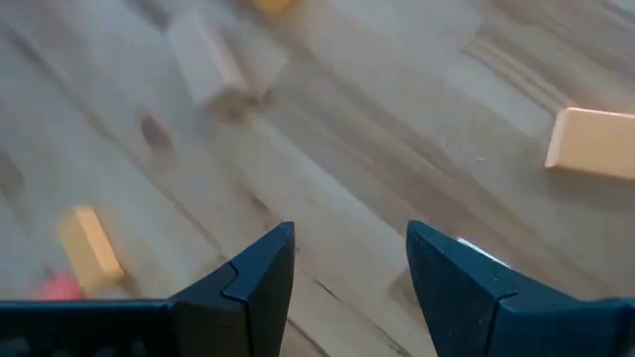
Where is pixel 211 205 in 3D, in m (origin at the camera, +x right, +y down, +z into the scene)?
(-0.081, 0.019, 0.232)

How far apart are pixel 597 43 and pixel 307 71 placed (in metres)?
0.162

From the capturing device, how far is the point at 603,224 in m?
0.164

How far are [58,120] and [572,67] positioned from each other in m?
0.386

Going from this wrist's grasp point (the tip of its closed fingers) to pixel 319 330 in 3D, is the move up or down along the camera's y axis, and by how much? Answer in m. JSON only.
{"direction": "down", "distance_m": 0.078}

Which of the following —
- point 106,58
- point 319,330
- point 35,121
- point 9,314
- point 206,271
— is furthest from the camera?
point 35,121

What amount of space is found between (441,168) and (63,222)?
305 millimetres

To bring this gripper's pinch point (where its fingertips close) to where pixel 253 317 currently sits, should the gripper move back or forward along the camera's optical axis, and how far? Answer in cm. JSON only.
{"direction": "back", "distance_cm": 4.7}

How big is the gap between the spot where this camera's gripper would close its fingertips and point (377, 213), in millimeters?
92

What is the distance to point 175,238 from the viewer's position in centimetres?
24.0

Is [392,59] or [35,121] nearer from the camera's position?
[392,59]

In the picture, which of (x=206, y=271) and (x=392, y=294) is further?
(x=206, y=271)

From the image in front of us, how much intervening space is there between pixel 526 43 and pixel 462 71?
0.036 metres

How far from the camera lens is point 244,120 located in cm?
22.7

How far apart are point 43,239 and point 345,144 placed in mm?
286

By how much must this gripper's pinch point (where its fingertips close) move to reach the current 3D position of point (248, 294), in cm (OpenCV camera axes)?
(-2.5, 0.3, -4.8)

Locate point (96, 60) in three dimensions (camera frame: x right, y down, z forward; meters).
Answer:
(-0.194, -0.101, 0.271)

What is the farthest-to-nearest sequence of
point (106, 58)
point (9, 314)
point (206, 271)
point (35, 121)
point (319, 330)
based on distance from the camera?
point (35, 121) → point (106, 58) → point (206, 271) → point (319, 330) → point (9, 314)

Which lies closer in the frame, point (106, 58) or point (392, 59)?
point (392, 59)

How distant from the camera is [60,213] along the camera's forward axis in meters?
0.278

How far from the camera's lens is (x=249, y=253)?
3.15 inches

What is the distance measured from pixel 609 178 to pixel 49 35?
0.432m

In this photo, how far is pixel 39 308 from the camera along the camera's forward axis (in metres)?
0.035

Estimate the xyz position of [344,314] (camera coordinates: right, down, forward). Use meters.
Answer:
(0.013, 0.085, 0.201)

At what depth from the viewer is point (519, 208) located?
0.576ft

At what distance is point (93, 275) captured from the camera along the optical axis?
0.789 feet

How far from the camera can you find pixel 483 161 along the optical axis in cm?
18.2
